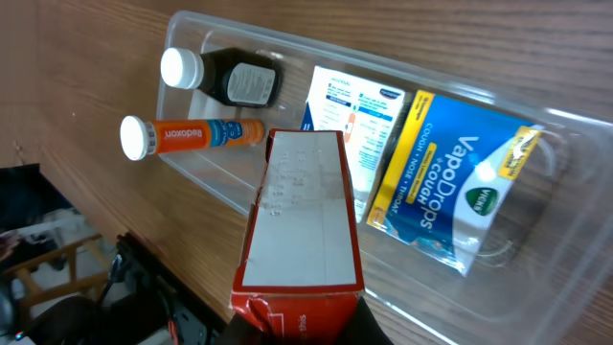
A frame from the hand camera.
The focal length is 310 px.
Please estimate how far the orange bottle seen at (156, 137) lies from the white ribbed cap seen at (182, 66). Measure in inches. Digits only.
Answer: 2.3
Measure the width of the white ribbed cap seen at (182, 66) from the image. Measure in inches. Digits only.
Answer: 1.3
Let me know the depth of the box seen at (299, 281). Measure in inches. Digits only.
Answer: 2.7
